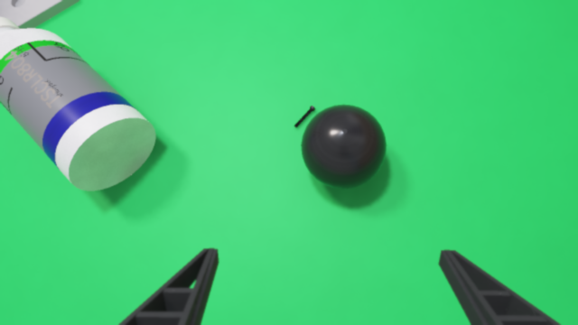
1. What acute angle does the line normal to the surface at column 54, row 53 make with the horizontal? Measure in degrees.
46
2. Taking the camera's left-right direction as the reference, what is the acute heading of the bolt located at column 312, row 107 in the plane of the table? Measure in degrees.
47
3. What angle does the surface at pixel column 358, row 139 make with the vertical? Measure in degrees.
69
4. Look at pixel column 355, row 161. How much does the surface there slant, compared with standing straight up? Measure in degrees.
51
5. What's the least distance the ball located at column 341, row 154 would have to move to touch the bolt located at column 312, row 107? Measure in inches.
0.8
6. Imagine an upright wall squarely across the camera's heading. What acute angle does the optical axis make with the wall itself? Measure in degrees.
18
